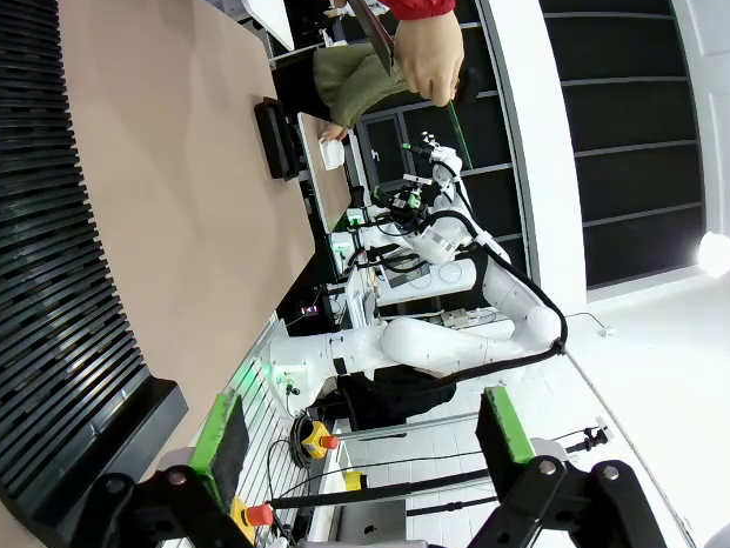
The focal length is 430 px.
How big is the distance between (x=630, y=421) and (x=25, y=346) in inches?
147.46

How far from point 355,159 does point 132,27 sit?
4.082 meters

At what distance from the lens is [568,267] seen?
4.691m

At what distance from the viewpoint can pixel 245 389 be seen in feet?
2.822

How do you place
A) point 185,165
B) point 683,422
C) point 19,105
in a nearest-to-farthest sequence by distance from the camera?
point 19,105, point 185,165, point 683,422

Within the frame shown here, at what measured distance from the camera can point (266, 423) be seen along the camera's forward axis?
916 millimetres

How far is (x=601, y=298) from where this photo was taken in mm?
4871

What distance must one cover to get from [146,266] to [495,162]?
481.3cm

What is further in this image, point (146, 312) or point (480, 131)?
point (480, 131)

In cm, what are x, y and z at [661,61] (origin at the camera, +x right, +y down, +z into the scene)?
(365.2, -263.6, 387.4)

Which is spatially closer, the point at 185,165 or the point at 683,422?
the point at 185,165

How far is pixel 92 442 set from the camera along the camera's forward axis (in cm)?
23.1

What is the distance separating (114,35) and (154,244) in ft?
0.801

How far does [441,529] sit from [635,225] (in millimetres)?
4326

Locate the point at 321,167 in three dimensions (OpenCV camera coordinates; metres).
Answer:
(-0.223, -0.547, 2.137)

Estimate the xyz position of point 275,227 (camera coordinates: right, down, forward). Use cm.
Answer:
(-17.8, -9.3, 83.6)

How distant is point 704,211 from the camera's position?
4.438 metres

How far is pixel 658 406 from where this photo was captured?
9.425ft

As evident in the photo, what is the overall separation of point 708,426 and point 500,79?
4028 millimetres

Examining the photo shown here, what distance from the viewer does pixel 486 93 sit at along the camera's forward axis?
4.386 m

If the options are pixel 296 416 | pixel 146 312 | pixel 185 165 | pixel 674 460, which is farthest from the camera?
pixel 674 460

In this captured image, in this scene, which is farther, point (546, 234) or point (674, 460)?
point (546, 234)

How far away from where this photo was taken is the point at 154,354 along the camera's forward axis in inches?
14.75
